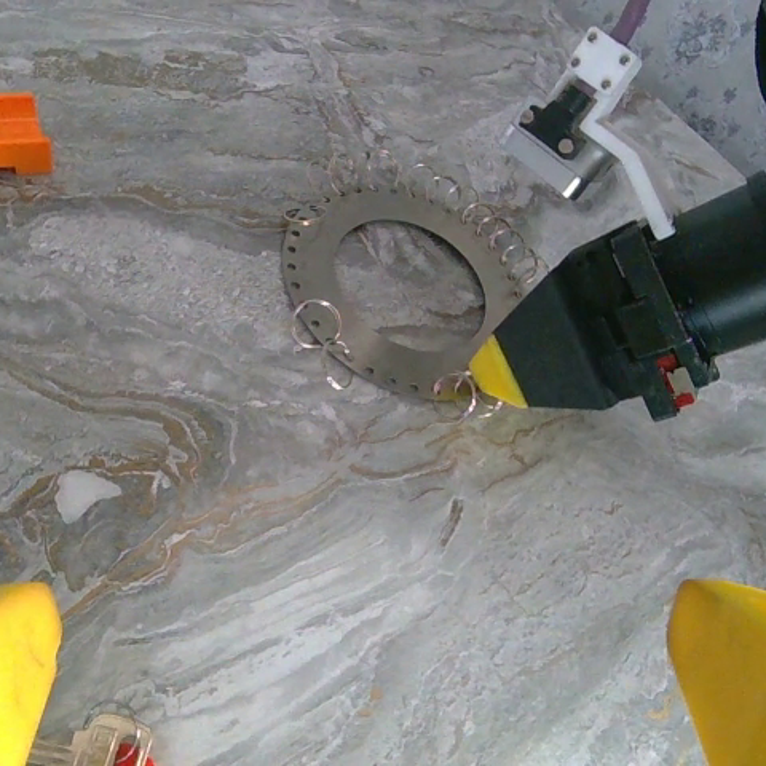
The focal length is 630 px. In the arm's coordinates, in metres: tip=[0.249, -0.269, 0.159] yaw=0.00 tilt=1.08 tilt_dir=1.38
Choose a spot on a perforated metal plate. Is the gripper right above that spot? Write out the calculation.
Perforated metal plate: pixel (399, 367)
Spot straight below the gripper: (215, 721)
Gap right in the picture ~ 0.067 m
Gap up in the picture ~ 0.153 m
Picture right, in the arm's axes = (cos(yaw), sin(yaw)) = (cos(0.00), sin(0.00)) = (1.000, 0.000)
Picture up, in the arm's axes = (-sin(yaw), cos(yaw)) = (0.000, 1.000)
Move = gap right * picture right + gap up * picture up = 0.067 * (1.000, 0.000) + 0.153 * (0.000, 1.000) = (0.067, 0.153) m
Target = tip + move = (0.249, -0.269) + (0.067, 0.153) = (0.316, -0.116) m
Length of the move = sqrt(0.067**2 + 0.153**2) = 0.167 m
Lined up (within 0.02 m)? 0.167 >= 0.02, so no
